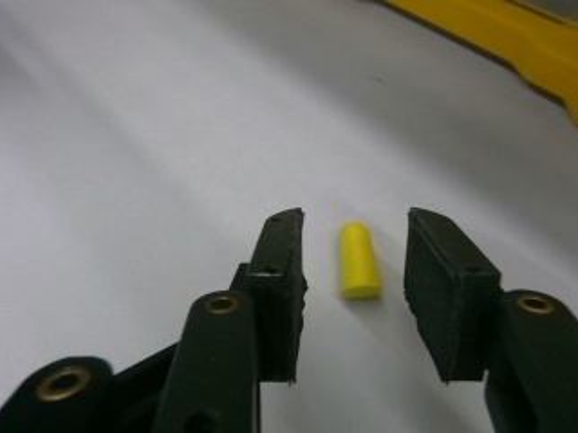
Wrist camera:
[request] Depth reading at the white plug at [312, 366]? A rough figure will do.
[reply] white plug not found
[request] Depth estimate for point [439, 401], please. A rough figure will do.
[reply] about 104 mm
[request] At what distance from the camera does point [139, 352] appear? A rough figure will do.
[reply] about 124 mm
